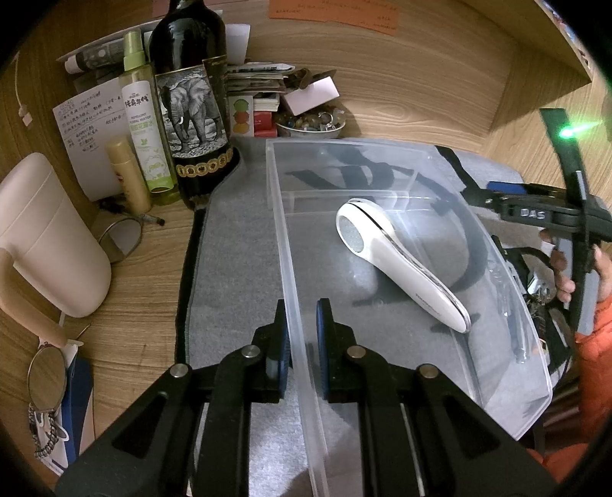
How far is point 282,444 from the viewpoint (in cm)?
11.3

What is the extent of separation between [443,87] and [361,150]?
1.139ft

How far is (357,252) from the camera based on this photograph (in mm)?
208

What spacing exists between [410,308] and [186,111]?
0.254 meters

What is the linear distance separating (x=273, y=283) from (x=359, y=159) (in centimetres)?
13.8

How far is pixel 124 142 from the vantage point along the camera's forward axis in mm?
174

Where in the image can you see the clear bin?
(383,147)

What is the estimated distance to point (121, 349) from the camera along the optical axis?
0.144 m

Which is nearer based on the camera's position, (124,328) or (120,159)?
(124,328)

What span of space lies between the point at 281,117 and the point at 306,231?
0.583 ft

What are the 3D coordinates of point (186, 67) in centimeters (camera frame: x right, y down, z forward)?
(-9.6, -14.3, 12.7)

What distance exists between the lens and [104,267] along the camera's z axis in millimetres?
169

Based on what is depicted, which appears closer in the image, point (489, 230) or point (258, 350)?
point (258, 350)

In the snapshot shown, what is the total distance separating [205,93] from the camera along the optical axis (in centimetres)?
15.1

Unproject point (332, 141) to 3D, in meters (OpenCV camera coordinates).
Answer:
(0.023, -0.093, 0.190)

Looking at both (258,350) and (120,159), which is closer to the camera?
(258,350)

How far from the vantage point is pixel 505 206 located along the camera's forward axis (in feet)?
0.490

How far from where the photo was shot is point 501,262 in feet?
0.423
